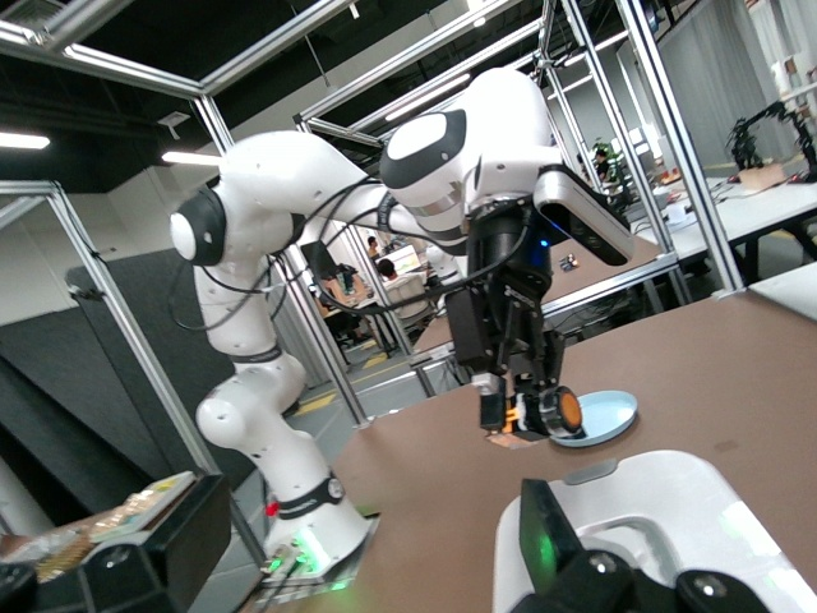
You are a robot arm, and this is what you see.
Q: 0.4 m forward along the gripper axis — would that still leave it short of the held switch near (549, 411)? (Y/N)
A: N.
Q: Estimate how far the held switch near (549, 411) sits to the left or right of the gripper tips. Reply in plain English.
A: Roughly 0.146 m right.
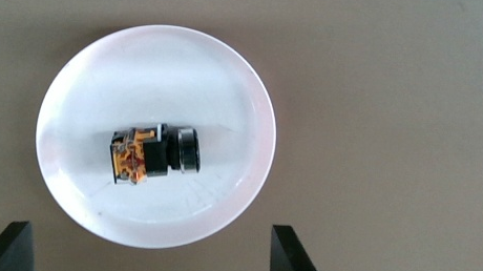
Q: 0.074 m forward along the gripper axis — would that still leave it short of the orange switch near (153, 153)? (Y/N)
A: Y.
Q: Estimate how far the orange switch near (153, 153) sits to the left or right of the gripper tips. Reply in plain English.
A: Roughly 0.009 m left.
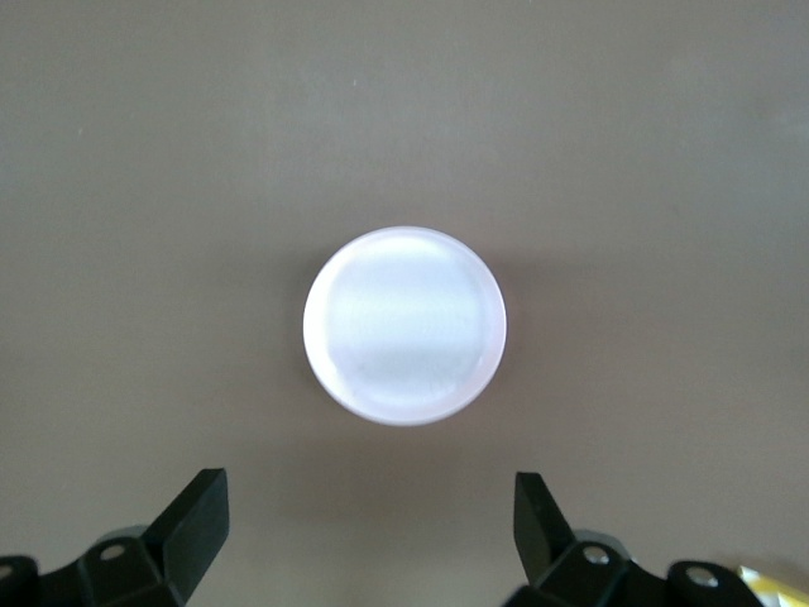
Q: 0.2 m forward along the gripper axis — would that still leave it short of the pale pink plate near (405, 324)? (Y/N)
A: Y.
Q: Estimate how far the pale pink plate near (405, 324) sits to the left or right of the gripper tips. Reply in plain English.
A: Roughly 0.011 m right.
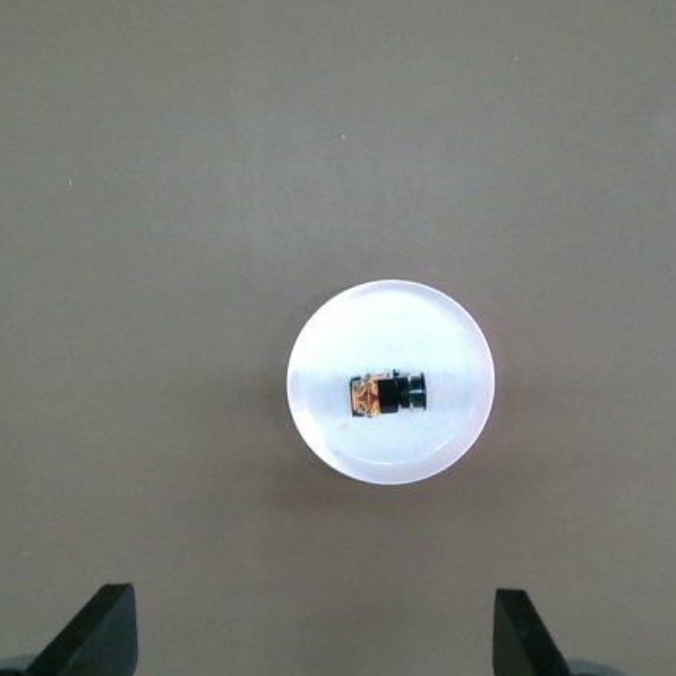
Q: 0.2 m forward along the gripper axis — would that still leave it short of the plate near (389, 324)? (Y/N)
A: Y.
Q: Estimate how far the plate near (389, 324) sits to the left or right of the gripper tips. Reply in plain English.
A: Roughly 0.040 m right.
